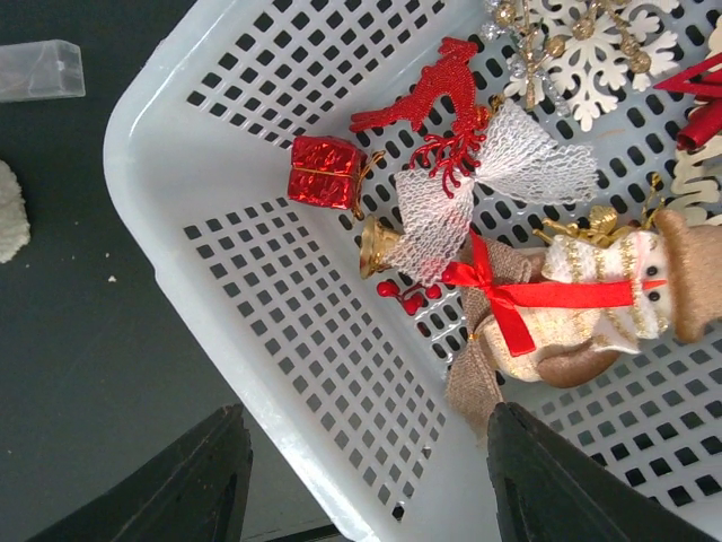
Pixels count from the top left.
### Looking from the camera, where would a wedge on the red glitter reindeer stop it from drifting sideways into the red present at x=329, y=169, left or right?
Left.

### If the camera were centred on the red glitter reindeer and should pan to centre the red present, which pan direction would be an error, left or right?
Right.

